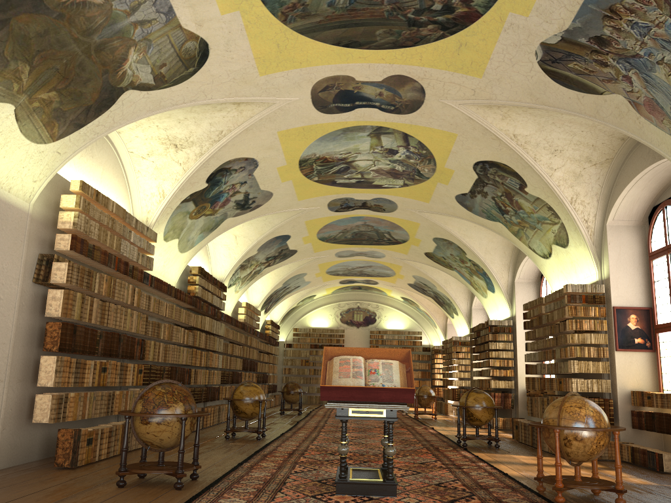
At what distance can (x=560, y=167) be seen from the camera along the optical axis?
1313cm

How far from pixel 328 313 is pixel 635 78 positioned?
31.2 m

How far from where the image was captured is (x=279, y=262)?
25615mm

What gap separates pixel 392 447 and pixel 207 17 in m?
7.03

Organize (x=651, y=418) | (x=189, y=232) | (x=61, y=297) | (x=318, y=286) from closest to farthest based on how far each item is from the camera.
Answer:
(x=61, y=297)
(x=651, y=418)
(x=189, y=232)
(x=318, y=286)

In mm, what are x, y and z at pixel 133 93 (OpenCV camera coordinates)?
(-3466, -2901, 9961)

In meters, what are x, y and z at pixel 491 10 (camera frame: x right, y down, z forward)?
(2.46, -3.97, 9.13)

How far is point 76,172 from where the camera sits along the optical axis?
1120 cm

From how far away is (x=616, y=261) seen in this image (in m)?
13.4

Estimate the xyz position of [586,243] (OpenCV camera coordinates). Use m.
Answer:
(5.94, -0.47, 13.77)

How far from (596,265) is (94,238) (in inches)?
435

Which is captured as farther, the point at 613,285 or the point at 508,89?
the point at 613,285

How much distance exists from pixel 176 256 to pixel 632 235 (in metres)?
11.8

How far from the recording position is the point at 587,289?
13.2m

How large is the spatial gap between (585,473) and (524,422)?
4897 millimetres

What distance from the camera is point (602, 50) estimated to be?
29.3ft

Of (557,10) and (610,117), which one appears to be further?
(610,117)

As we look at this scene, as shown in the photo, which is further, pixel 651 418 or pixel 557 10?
pixel 651 418

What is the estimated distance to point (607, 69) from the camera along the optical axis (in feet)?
30.2

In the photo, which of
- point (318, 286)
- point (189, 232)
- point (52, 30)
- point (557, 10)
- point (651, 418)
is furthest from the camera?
point (318, 286)

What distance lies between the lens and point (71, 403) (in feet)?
32.4

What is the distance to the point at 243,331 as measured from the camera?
25.9 metres

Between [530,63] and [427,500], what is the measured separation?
7.32 metres
